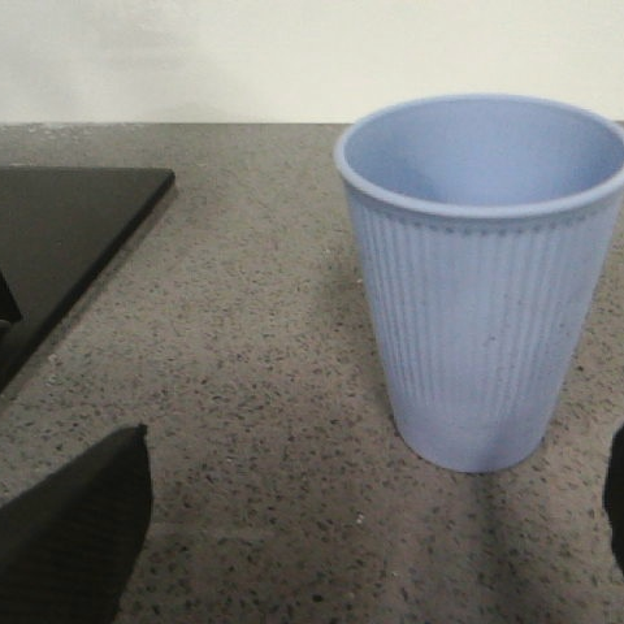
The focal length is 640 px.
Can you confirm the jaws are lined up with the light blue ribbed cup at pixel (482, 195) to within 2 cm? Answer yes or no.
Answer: no
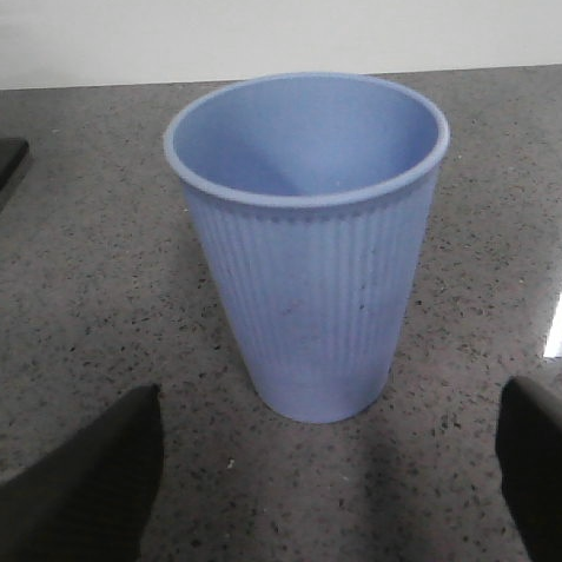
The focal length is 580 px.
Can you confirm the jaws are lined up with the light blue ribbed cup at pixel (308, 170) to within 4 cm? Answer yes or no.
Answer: yes
